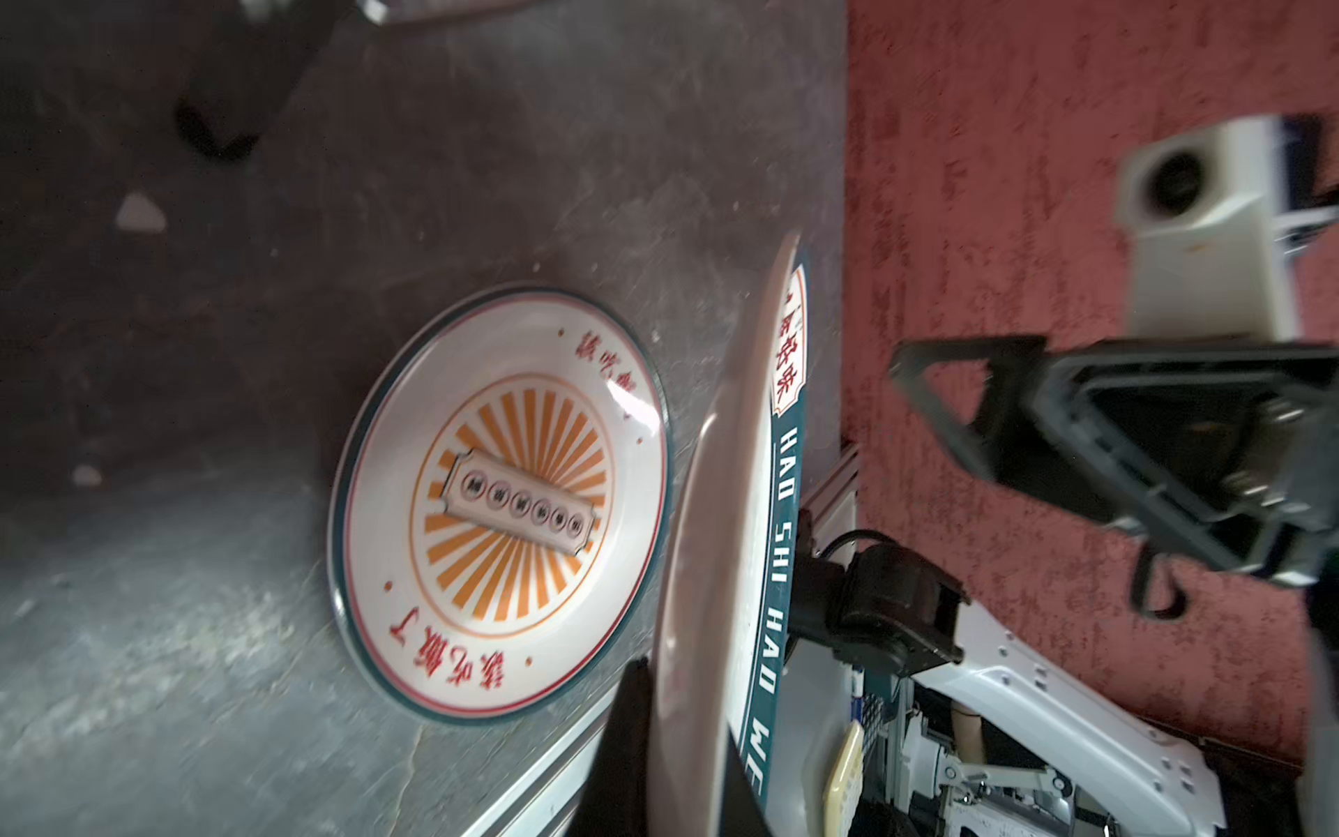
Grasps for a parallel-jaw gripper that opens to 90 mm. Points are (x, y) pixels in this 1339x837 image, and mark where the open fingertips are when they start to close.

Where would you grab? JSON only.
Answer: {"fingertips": [[369, 319], [442, 378]]}

